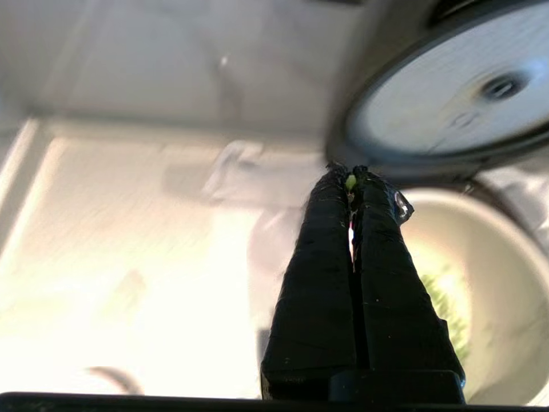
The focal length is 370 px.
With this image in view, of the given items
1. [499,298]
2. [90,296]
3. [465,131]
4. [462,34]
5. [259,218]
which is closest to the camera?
[462,34]

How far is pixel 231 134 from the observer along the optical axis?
0.633 metres

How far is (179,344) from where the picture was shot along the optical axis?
1.526ft

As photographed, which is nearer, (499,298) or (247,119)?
(499,298)

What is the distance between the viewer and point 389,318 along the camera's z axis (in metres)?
0.076

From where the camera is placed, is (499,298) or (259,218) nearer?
(499,298)

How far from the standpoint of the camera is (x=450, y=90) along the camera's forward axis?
278 mm

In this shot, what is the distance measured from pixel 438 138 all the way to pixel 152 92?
0.421 metres

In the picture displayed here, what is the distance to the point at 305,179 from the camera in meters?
0.604

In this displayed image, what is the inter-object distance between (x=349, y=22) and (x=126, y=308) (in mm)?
462

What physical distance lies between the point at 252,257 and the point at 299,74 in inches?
10.70

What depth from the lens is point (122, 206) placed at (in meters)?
0.568

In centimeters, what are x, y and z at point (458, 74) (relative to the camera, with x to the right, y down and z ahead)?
(13.3, -9.5, 25.9)

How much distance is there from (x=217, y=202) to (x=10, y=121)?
0.980ft

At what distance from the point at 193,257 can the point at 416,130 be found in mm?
343

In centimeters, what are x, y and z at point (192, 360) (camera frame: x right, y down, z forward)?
(-9.8, 18.6, 45.6)

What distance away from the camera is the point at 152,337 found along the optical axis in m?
0.468

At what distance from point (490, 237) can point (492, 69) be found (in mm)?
218

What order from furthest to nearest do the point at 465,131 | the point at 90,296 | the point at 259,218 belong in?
the point at 259,218 → the point at 90,296 → the point at 465,131

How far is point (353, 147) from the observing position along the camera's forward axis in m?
0.339

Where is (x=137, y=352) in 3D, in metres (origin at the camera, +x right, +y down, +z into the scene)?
(-0.162, 0.174, 0.456)

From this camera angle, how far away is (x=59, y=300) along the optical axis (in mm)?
482

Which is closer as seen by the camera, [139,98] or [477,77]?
[477,77]
